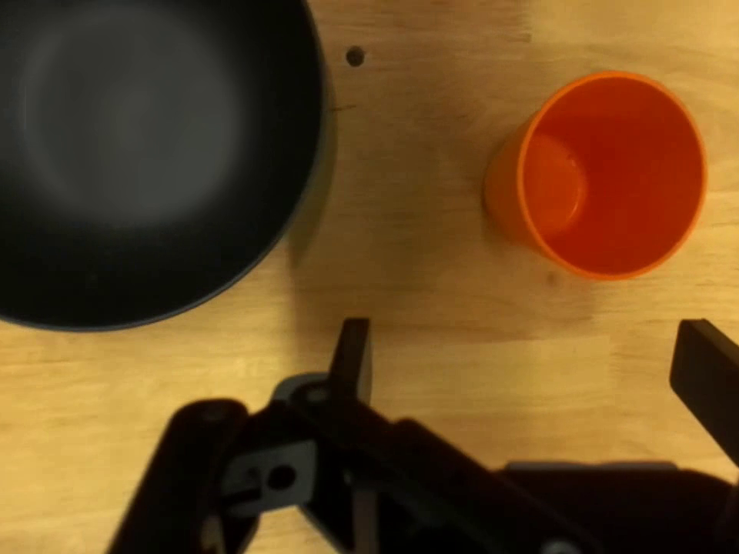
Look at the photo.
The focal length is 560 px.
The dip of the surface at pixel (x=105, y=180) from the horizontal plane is 2 degrees.
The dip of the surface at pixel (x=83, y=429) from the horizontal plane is 0 degrees.
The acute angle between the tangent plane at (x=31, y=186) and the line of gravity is 58 degrees.
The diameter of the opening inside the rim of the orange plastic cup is 7 cm.
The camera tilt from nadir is 7 degrees.
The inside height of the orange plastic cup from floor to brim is 9 cm.
